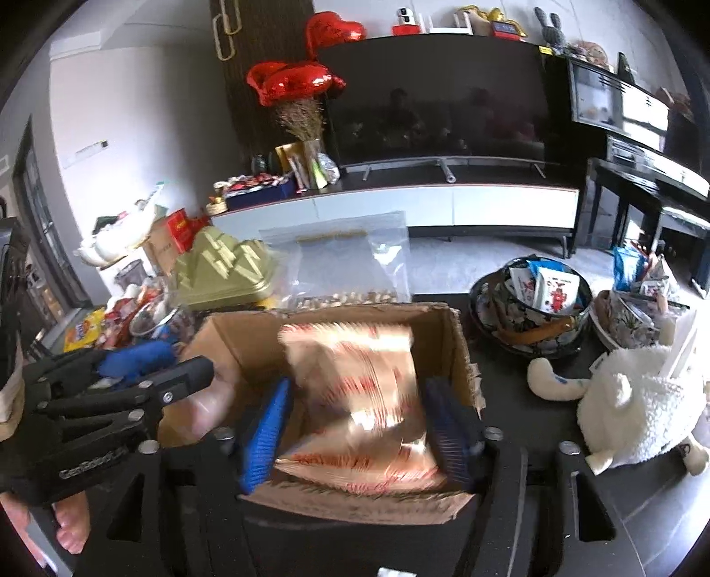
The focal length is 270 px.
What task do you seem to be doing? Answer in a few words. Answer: Moving a packet into or out of a box
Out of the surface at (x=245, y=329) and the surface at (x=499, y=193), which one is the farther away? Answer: The surface at (x=499, y=193).
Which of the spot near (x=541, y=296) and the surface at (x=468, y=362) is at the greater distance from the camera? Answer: The spot near (x=541, y=296).
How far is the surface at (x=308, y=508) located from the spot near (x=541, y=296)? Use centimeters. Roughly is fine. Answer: 35 cm.
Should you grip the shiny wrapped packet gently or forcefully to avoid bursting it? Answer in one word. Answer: Gently
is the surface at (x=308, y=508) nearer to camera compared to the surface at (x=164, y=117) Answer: Yes.
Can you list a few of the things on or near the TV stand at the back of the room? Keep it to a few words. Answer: Television, red balloons, vase with dried flowers
